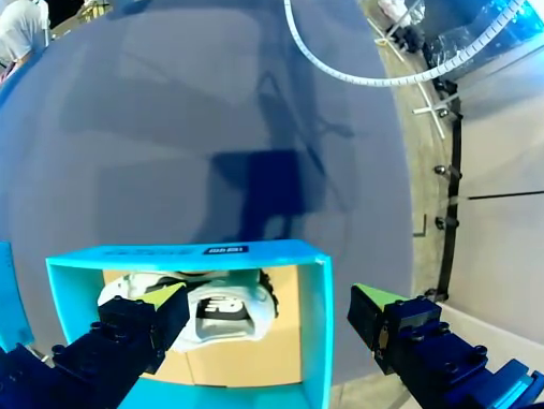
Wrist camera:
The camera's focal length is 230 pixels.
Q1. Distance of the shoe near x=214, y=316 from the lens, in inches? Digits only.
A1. 11.5

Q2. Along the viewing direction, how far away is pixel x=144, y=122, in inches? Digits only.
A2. 13.5

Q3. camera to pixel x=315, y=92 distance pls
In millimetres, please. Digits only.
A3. 374

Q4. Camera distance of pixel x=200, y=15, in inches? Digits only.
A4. 14.2

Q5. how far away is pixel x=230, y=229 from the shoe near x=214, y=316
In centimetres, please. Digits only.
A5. 13.7

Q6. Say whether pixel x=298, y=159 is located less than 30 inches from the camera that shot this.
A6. Yes.

